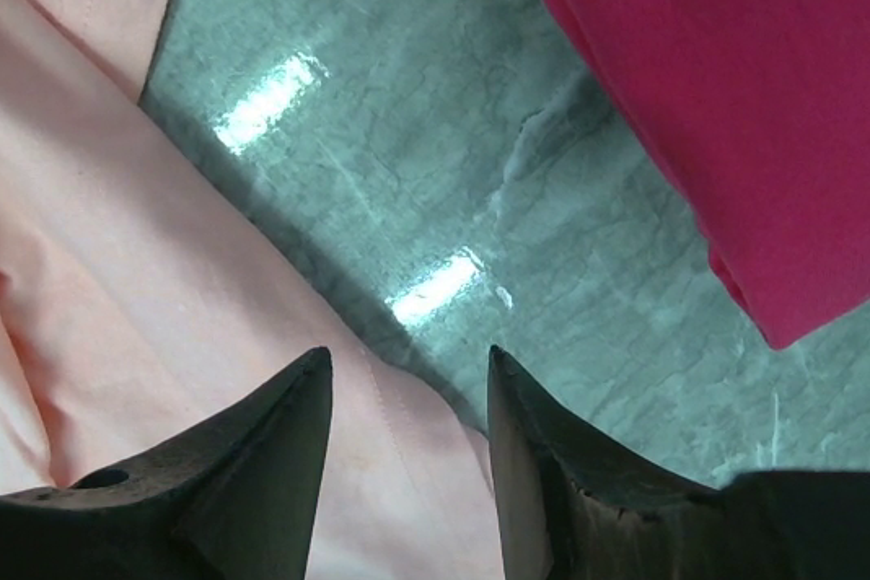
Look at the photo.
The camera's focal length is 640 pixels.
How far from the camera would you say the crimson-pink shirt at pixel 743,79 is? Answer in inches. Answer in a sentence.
That's 5.4 inches.
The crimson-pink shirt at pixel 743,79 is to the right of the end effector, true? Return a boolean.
true
